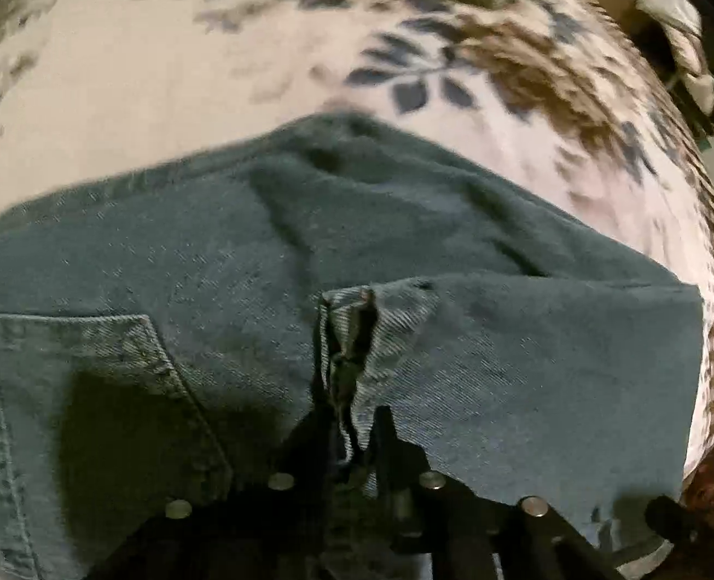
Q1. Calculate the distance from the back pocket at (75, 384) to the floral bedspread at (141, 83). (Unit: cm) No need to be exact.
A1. 15

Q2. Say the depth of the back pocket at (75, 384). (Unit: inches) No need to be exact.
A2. 4

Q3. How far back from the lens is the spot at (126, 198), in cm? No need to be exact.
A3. 12

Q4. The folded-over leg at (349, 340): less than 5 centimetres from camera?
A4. no

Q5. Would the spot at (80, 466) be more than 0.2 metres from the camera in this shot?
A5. no

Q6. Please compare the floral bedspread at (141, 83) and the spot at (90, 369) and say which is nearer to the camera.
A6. spot at (90, 369)

